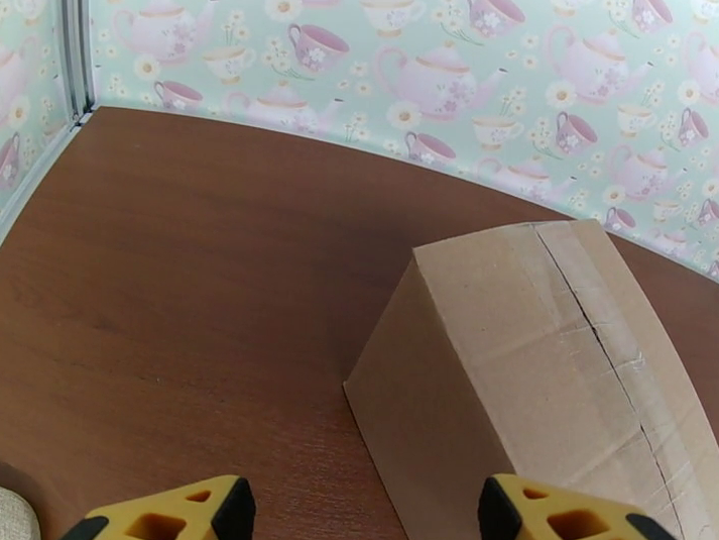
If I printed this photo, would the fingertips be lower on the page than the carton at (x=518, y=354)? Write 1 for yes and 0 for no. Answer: 1
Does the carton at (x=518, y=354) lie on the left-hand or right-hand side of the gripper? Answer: right
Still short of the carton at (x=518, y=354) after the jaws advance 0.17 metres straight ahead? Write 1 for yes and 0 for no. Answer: 0
